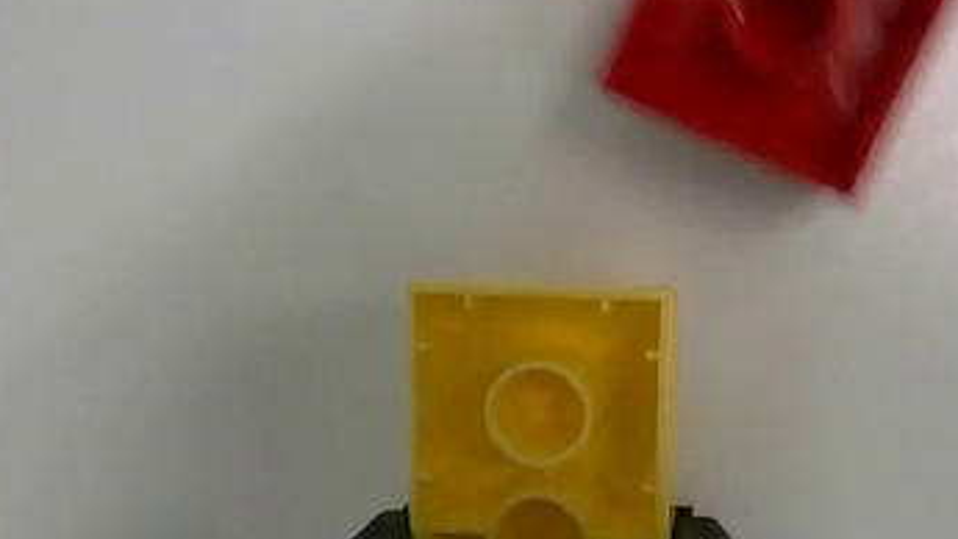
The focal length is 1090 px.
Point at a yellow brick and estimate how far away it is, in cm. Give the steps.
Position in the image: (542, 393)
Edges: (413, 533), (666, 537)
Size in pixels = sqrt((666 - 413)**2 + (537 - 533)**2) = 253 px
Physical size ~ 3.0 cm
Distance from the camera = focal length * physical size / size in pixels = 1090 * 3.0 / 253 = 12.9 cm
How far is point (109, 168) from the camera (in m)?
0.147
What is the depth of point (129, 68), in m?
0.144
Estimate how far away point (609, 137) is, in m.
0.137
